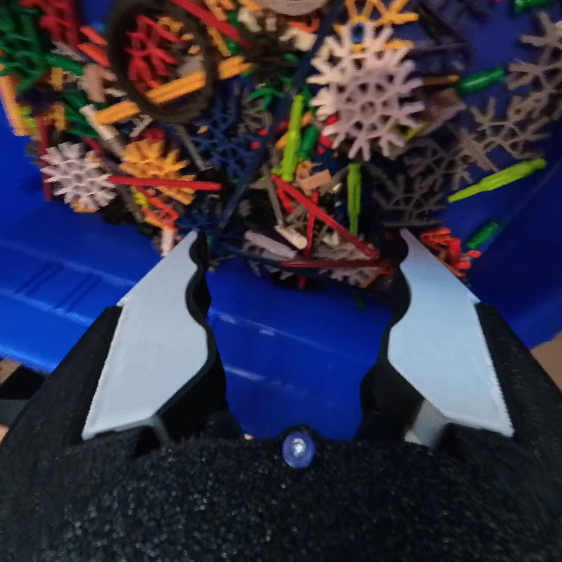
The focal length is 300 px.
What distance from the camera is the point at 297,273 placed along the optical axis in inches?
6.68

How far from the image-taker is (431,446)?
0.209 ft

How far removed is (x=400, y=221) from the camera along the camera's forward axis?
0.454 feet

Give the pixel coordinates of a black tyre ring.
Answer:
(160, 58)

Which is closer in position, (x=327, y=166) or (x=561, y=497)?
(x=561, y=497)

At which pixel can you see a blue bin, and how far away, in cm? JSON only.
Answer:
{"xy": [66, 269], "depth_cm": 17.7}

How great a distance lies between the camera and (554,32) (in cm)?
8.1

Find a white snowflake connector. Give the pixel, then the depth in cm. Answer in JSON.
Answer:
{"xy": [366, 98], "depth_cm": 10.2}

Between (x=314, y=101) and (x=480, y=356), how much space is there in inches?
4.07

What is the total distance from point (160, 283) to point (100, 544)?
0.07 meters

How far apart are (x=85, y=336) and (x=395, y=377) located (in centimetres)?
7.9

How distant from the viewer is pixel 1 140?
166mm

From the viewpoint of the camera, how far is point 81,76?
141 mm

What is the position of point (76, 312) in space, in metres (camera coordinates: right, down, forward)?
(-0.104, 0.015, 0.163)

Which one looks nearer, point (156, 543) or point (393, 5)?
point (156, 543)

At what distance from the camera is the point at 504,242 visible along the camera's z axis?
0.433 ft

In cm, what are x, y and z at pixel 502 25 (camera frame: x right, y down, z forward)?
(7.4, -8.5, 8.6)

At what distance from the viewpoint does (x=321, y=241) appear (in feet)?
0.52

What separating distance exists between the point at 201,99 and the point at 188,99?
17 millimetres
